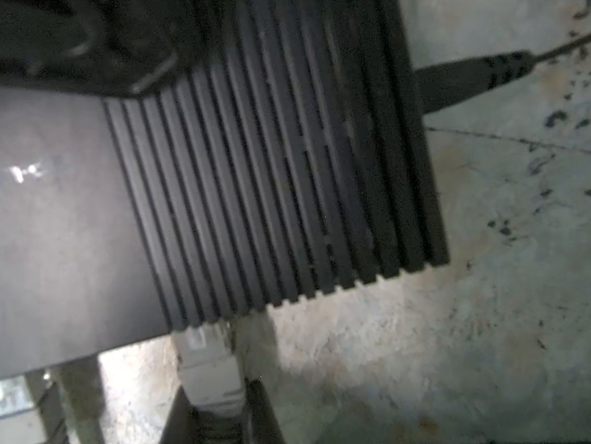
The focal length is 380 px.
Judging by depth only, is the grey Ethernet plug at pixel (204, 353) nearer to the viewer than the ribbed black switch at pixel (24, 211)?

No.

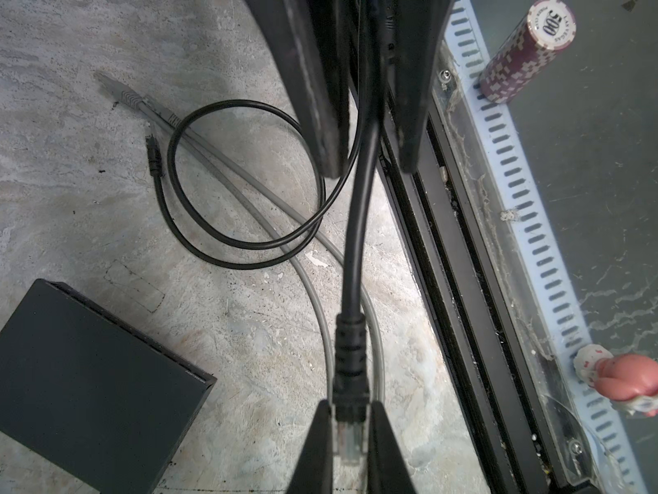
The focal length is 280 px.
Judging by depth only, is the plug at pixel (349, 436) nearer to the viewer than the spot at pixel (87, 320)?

Yes.

